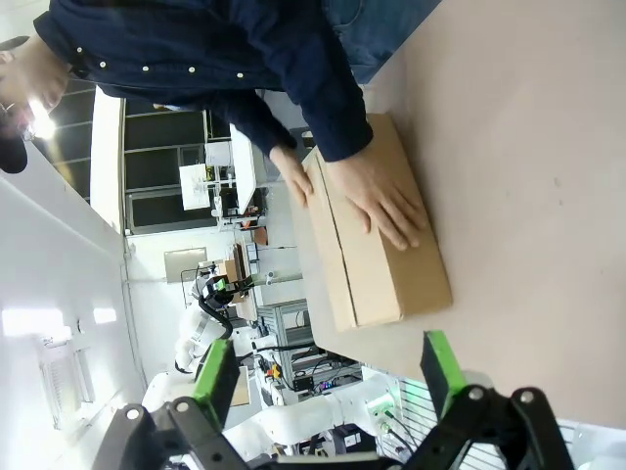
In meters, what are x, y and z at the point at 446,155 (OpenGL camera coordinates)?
(0.194, 0.128, -0.488)

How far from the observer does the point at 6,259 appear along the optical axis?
2269mm

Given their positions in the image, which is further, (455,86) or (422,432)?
(422,432)

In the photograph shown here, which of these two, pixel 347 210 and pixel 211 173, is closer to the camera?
pixel 347 210

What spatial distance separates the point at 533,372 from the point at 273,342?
7.369 ft

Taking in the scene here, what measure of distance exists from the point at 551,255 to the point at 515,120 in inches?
6.39

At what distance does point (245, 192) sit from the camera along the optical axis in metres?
2.136

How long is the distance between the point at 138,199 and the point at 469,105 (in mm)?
5772

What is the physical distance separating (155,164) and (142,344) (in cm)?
294.5

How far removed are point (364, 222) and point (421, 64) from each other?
0.273 meters

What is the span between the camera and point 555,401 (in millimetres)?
334

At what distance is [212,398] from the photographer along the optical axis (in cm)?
10.9

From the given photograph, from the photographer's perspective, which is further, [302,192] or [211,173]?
[211,173]

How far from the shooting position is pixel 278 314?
97.03 inches

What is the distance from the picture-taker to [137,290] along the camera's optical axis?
522.8 cm

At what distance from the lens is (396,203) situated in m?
0.514

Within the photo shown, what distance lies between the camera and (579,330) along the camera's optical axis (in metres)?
0.306

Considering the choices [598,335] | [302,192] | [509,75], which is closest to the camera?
[598,335]

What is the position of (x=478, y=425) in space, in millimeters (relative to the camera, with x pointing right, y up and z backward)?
(47, -52, -85)

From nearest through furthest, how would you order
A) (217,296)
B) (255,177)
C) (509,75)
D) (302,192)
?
(509,75) → (302,192) → (217,296) → (255,177)

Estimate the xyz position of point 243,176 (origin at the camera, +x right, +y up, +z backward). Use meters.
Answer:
(-0.451, 0.415, -2.196)

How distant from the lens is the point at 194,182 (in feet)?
17.187

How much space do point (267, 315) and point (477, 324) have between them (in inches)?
90.38
